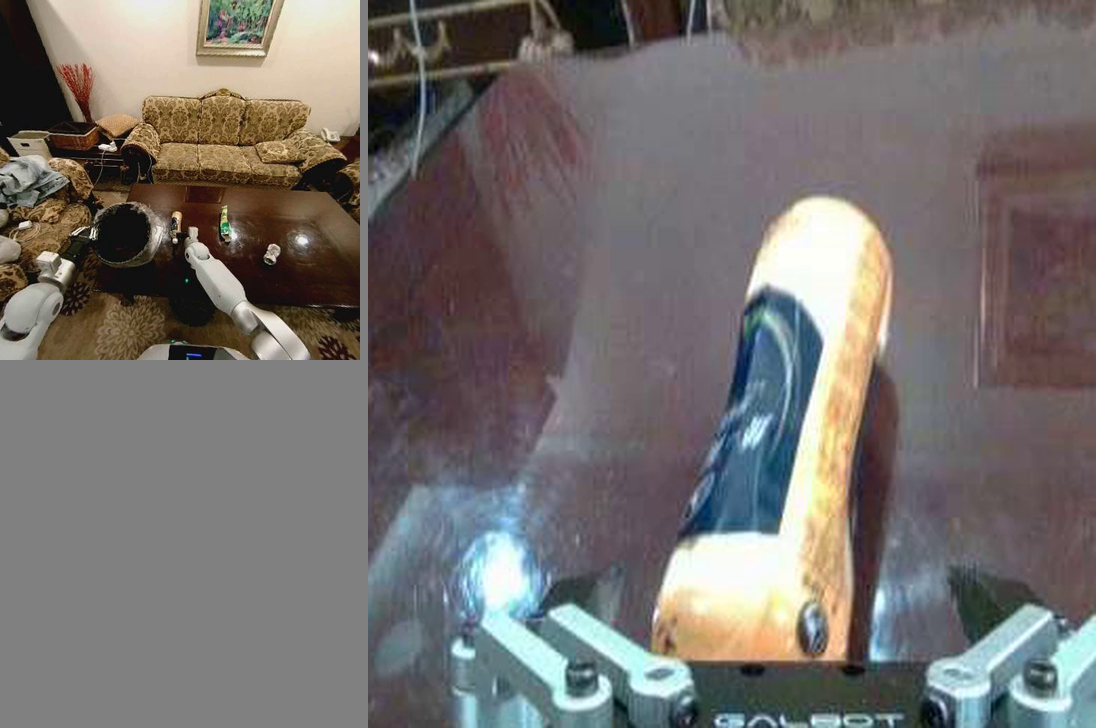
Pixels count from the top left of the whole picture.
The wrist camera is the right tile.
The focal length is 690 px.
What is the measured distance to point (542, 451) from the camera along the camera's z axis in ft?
1.12

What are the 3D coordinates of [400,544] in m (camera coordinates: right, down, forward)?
(-0.155, 0.063, 0.324)

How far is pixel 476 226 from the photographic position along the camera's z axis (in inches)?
19.96

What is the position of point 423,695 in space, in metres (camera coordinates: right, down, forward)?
(-0.121, 0.097, 0.271)

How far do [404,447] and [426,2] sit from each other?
1097mm

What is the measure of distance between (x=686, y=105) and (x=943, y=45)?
206 millimetres

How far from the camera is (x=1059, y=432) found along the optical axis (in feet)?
0.91

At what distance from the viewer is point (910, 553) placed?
0.26 metres

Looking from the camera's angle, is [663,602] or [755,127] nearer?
[663,602]

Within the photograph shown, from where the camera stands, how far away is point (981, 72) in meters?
0.48

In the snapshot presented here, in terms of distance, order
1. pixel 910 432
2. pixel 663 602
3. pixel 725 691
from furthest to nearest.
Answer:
pixel 910 432 → pixel 663 602 → pixel 725 691

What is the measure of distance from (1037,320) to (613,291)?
0.781 ft

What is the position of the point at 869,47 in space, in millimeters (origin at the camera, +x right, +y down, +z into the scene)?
(112, -194, 552)

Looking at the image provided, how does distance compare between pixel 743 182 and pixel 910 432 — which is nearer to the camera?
pixel 910 432

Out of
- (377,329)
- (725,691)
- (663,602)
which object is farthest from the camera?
(377,329)

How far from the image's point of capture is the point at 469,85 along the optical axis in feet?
4.37

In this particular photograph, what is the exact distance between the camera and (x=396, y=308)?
45.8 centimetres

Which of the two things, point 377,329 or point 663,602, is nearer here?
point 663,602

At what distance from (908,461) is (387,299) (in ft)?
1.19

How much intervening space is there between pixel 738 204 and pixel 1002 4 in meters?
0.28

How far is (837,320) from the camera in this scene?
256 millimetres

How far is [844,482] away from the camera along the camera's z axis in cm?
22.7
